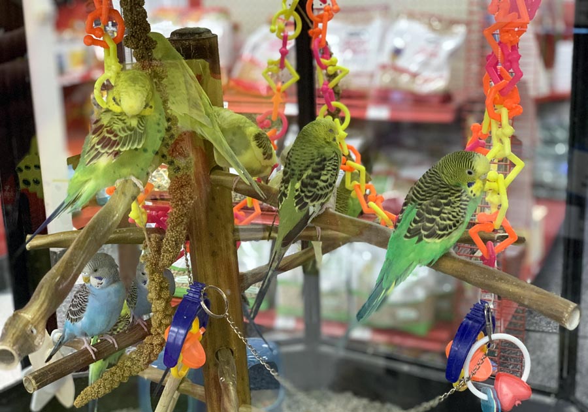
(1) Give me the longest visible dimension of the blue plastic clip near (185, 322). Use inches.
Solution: Around 2.8 inches
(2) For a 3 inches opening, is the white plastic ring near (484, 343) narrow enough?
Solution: Yes
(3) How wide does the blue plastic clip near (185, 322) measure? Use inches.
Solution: Around 1.0 inches
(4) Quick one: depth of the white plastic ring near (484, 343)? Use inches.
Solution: Around 29.5 inches
